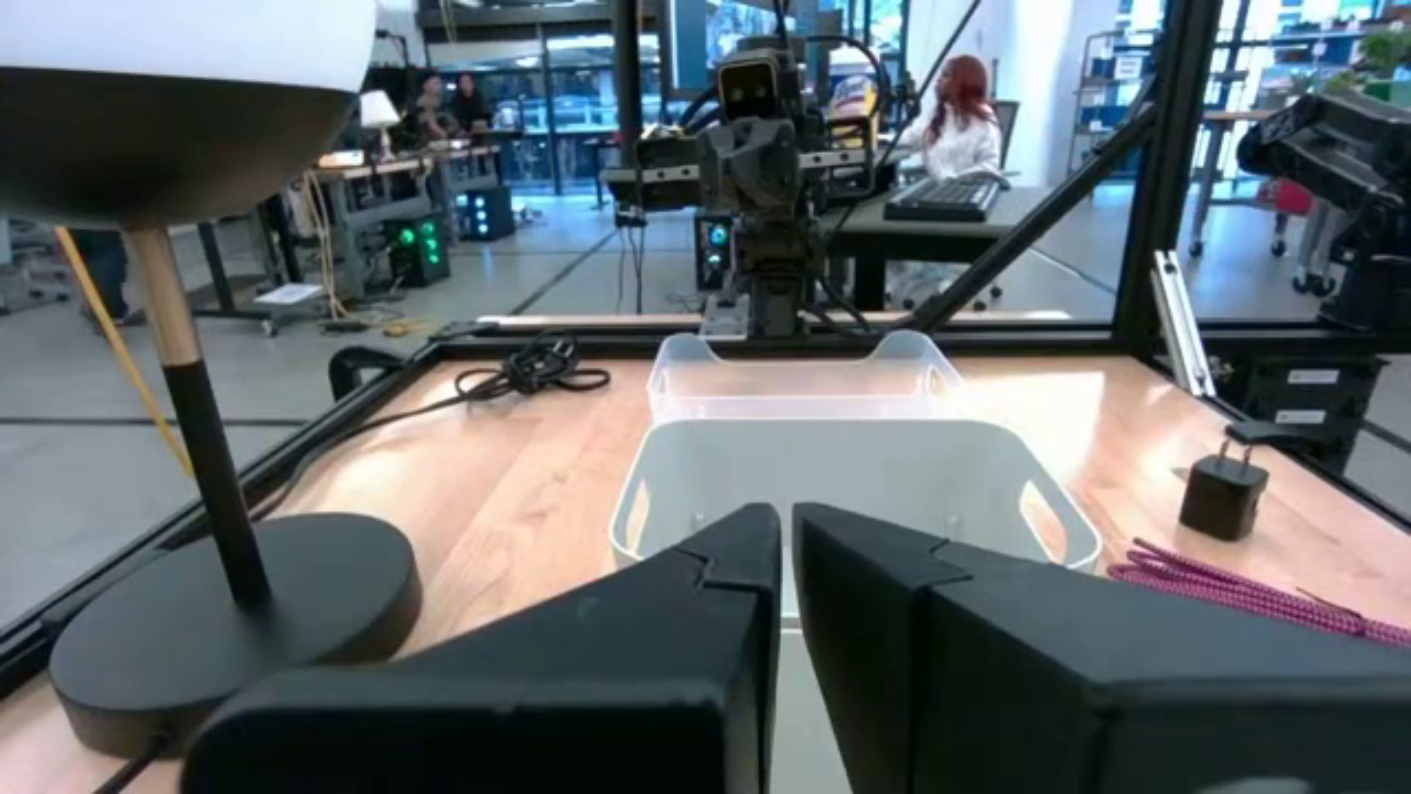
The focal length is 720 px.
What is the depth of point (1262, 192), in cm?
397.3
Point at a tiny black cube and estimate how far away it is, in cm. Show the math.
Location: (1220, 490)
Opposite edges: (1210, 535), (1234, 459)
Size in pixels = sqrt((1234 - 1210)^2 + (535 - 459)^2) = 80 px
Actual size: about 4.7 cm
Distance = focal length * actual size / size in pixels = 720 * 4.7 / 80 = 42.3 cm
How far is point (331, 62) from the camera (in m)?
0.26
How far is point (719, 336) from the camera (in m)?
0.75
